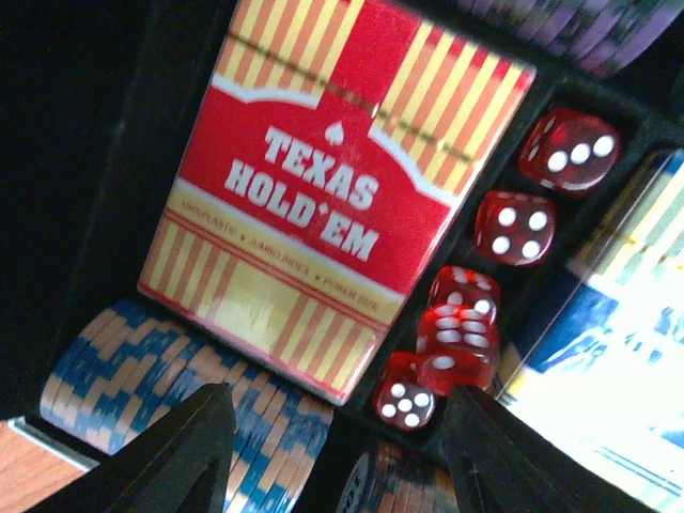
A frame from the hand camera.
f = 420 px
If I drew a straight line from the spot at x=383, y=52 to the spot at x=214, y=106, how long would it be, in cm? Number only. 4.1
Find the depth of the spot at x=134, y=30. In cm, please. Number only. 8.4
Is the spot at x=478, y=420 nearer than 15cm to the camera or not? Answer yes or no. Yes.
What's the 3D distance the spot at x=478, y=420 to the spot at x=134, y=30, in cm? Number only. 10.1
